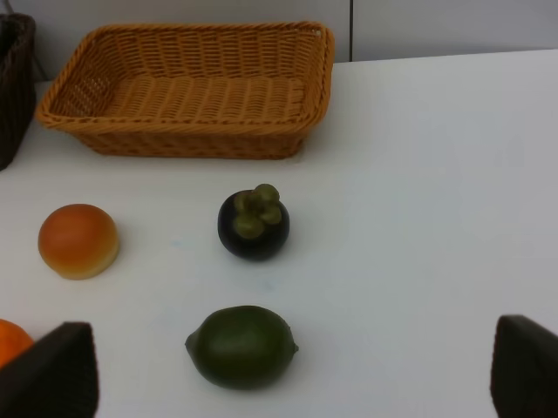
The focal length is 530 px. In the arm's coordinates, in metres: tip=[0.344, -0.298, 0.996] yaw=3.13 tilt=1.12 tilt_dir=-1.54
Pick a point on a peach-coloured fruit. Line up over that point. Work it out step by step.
Peach-coloured fruit: at (78, 239)
Spot straight below the gripper: below the image
Offset right in the image ~ -0.181 m
Offset up in the image ~ 0.223 m
Image right, in the arm's axes = (cos(yaw), sin(yaw)) = (cos(3.13), sin(3.13)) = (-1.000, 0.012)
Image up, in the arm's axes = (-sin(yaw), cos(yaw)) = (-0.012, -1.000)
Move = offset right * image right + offset up * image up = -0.181 * (-1.000, 0.012) + 0.223 * (-0.012, -1.000) = (0.178, -0.225) m
New position = tip + move = (0.344, -0.298) + (0.178, -0.225) = (0.522, -0.523) m
Distance to move = sqrt(0.178**2 + (-0.225)**2) = 0.287 m
Already lined up (within 0.02 m)? 0.287 >= 0.02, so no
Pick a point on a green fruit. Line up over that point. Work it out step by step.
Green fruit: at (241, 346)
Spot straight below the gripper: below the image
Offset right in the image ~ -0.039 m
Offset up in the image ~ 0.114 m
Image right, in the arm's axes = (cos(yaw), sin(yaw)) = (cos(3.13), sin(3.13)) = (-1.000, 0.012)
Image up, in the arm's axes = (-sin(yaw), cos(yaw)) = (-0.012, -1.000)
Move = offset right * image right + offset up * image up = -0.039 * (-1.000, 0.012) + 0.114 * (-0.012, -1.000) = (0.038, -0.114) m
New position = tip + move = (0.344, -0.298) + (0.038, -0.114) = (0.382, -0.412) m
Distance to move = sqrt(0.038**2 + (-0.114)**2) = 0.120 m
Already lined up (within 0.02 m)? 0.120 >= 0.02, so no
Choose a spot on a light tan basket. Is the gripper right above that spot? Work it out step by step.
Light tan basket: at (187, 140)
Spot straight below the gripper: below the image
Offset right in the image ~ -0.103 m
Offset up in the image ~ 0.351 m
Image right, in the arm's axes = (cos(yaw), sin(yaw)) = (cos(3.13), sin(3.13)) = (-1.000, 0.012)
Image up, in the arm's axes = (-sin(yaw), cos(yaw)) = (-0.012, -1.000)
Move = offset right * image right + offset up * image up = -0.103 * (-1.000, 0.012) + 0.351 * (-0.012, -1.000) = (0.099, -0.352) m
New position = tip + move = (0.344, -0.298) + (0.099, -0.352) = (0.443, -0.650) m
Distance to move = sqrt(0.099**2 + (-0.352)**2) = 0.366 m
Lined up (within 0.02 m)? 0.366 >= 0.02, so no
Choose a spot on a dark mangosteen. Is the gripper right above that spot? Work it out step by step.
Dark mangosteen: at (254, 223)
Spot straight below the gripper: below the image
Offset right in the image ~ -0.033 m
Offset up in the image ~ 0.223 m
Image right, in the arm's axes = (cos(yaw), sin(yaw)) = (cos(3.13), sin(3.13)) = (-1.000, 0.012)
Image up, in the arm's axes = (-sin(yaw), cos(yaw)) = (-0.012, -1.000)
Move = offset right * image right + offset up * image up = -0.033 * (-1.000, 0.012) + 0.223 * (-0.012, -1.000) = (0.030, -0.223) m
New position = tip + move = (0.344, -0.298) + (0.030, -0.223) = (0.374, -0.521) m
Distance to move = sqrt(0.030**2 + (-0.223)**2) = 0.225 m
Lined up (within 0.02 m)? 0.225 >= 0.02, so no
